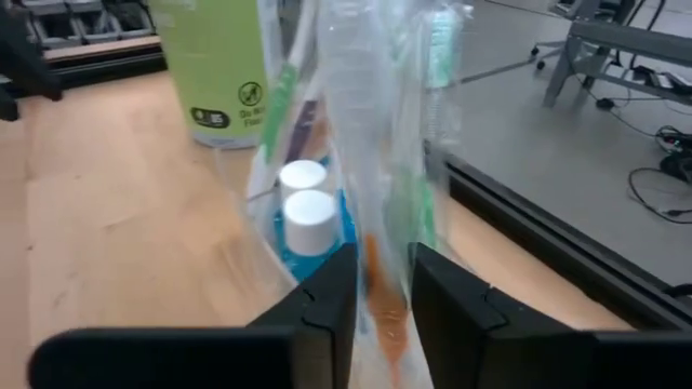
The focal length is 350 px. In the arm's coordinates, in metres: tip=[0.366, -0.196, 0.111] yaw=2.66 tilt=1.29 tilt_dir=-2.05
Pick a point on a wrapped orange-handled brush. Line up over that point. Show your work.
Wrapped orange-handled brush: pixel (381, 286)
Where the gripper would land: (380, 266)
Gap right in the picture ≈ 0.001 m
Gap up in the picture ≈ -0.003 m
Picture right, in the arm's axes = (cos(yaw), sin(yaw)) = (cos(2.66), sin(2.66)) = (-0.886, 0.463)
Picture up, in the arm's axes = (-sin(yaw), cos(yaw)) = (-0.463, -0.886)
Move = gap right * picture right + gap up * picture up = 0.001 * (-0.886, 0.463) + (-0.003) * (-0.463, -0.886) = (0.001, 0.003) m
Target = tip + move = (0.366, -0.196) + (0.001, 0.003) = (0.367, -0.193) m
Distance to move = sqrt(0.001^2 + 0.003^2) = 0.003 m
Lined up to begin with (within 0.02 m)? 0.003 < 0.02, so yes
